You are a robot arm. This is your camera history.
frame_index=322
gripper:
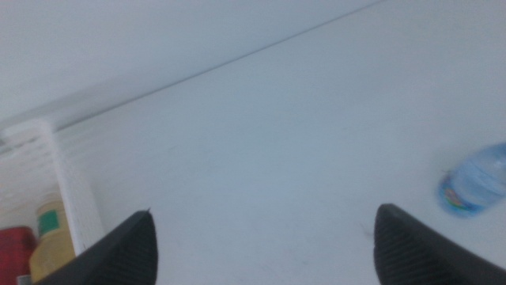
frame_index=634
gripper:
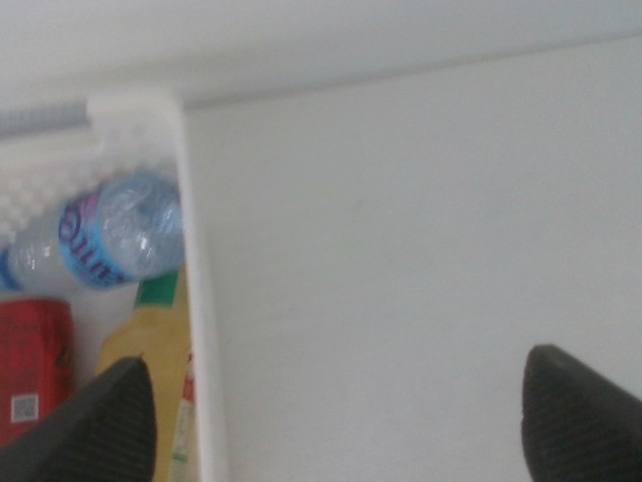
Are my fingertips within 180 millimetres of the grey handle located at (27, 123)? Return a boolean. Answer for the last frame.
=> False
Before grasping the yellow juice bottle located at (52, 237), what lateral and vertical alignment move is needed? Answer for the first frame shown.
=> 249 millimetres to the left, 193 millimetres down
